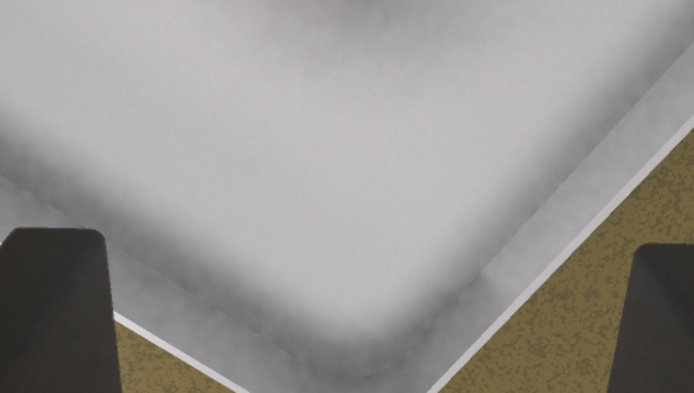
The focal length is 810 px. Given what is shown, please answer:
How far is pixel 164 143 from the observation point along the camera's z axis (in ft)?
0.671

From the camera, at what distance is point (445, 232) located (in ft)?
0.697

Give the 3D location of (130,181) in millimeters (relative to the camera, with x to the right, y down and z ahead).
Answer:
(-55, -4, 209)

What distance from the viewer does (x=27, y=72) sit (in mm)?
198

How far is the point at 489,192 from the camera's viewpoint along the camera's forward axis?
0.681 feet

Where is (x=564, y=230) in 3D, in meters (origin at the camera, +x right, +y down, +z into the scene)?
(0.051, 0.008, 0.191)

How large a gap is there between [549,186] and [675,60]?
0.138ft

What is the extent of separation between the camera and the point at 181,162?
207 mm

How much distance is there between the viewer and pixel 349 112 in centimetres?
20.0

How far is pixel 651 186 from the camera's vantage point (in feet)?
0.686

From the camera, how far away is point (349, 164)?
0.674 ft

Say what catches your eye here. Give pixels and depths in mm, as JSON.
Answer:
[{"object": "tray", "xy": [328, 83], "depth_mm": 197}]
